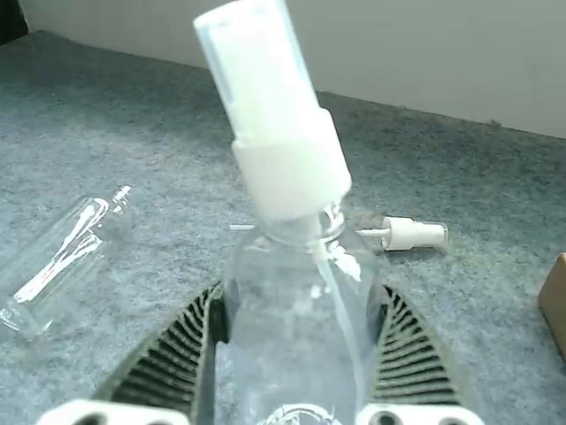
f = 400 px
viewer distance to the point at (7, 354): 8.5in
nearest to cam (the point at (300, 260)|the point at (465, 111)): the point at (300, 260)
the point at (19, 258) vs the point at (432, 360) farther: the point at (19, 258)
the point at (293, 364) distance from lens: 4.0in
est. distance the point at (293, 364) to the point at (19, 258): 10.0in
